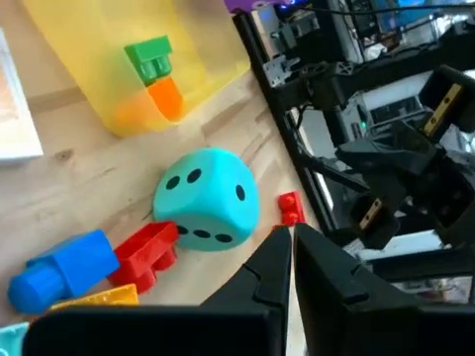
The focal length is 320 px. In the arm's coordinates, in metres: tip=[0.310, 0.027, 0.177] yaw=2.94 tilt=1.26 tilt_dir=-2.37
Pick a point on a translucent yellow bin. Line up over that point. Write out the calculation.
Translucent yellow bin: at (88, 28)
Spot straight below the gripper: (21, 294)
Error right in the image ≈ -0.037 m (measured in the arm's xy plane; from this camera angle, the point appears right of the landing spot)
Error up in the image ≈ 0.186 m
Image right, in the arm's axes = (cos(yaw), sin(yaw)) = (cos(2.94), sin(2.94)) = (-0.980, 0.200)
Image up, in the arm's axes = (-sin(yaw), cos(yaw)) = (-0.200, -0.980)
Move = error right · image right + error up · image up = -0.037 · (-0.980, 0.200) + 0.186 · (-0.200, -0.980) = (-0.001, -0.190) m
New position = tip + move = (0.310, 0.027) + (-0.001, -0.190) = (0.309, -0.163) m
Distance to move = √((-0.001)² + (-0.190)²) = 0.190 m
Lined up to begin with (within 0.02 m)? 0.190 ≥ 0.02, so no
